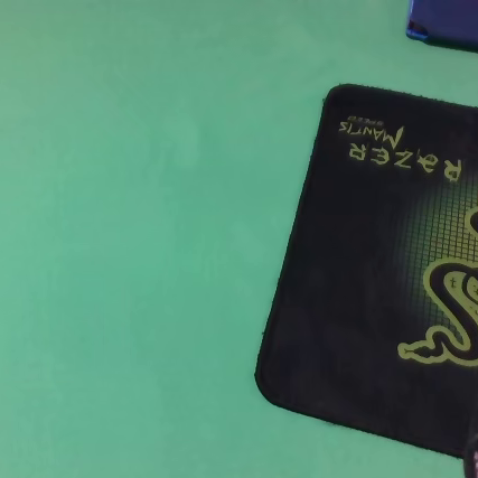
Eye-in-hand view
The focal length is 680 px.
Q: Which way is the green snake-shaped logo at column 471, row 291 from the fingertips, left or right, and how far? Round it.
A: Right: 18 cm.
Q: Compute the distance along the gripper's forward axis from the finger tips to the green snake-shaped logo at column 471, row 291. Round it.
A: 26 cm.
